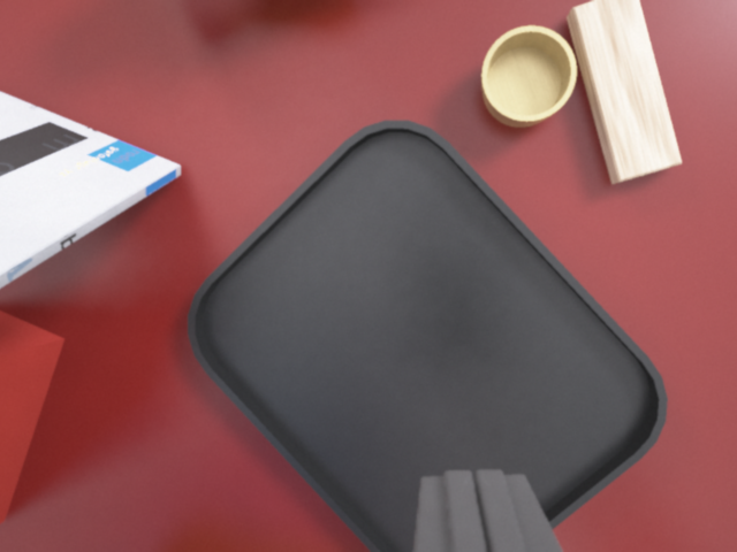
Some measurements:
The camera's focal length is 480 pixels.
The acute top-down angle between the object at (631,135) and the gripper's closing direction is 75°.
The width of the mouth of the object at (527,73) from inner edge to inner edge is 3.1 centimeters.
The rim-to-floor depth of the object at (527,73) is 1.3 centimeters.
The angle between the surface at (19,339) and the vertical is 0°.
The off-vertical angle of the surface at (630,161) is 90°.
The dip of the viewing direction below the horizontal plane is 80°.
